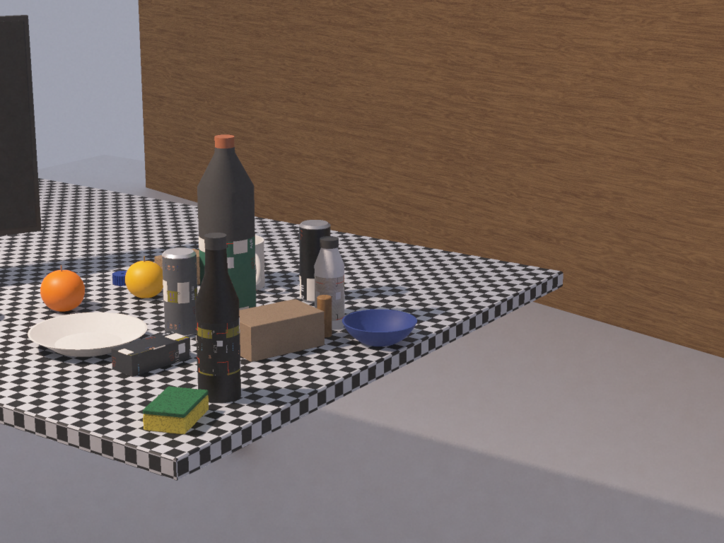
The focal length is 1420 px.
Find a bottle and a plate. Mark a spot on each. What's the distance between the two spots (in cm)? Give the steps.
Bottle: at (331, 278), depth ~ 223.2 cm
Plate: at (87, 333), depth ~ 222.4 cm
Difference in the image plane ~ 39.3 cm
Depth difference = 223.2 - 222.4 = 0.8 cm
Distance = sqrt(difference in the image plane**2 + depth difference**2) = sqrt(39.3**2 + 0.8**2) = 39.3 cm
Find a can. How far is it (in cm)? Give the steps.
Location: (179, 290)
Edges: (178, 247), (182, 334)
Span in the image = sqrt((182 - 178)**2 + (334 - 247)**2) = 87 px
Actual span ~ 13.6 cm
Depth = focal length * actual span / span in the image = 1420 * 13.6 / 87 = 222.0 cm
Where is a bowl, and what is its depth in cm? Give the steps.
Location: (379, 326)
Edges: (345, 327), (413, 327)
Span in the image = 413 - 345 = 68 px
Actual span ~ 10.5 cm
Depth = focal length * actual span / span in the image = 1420 * 10.5 / 68 = 219.3 cm
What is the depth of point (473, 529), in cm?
364.5
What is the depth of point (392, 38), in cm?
587.4
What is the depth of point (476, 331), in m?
5.195
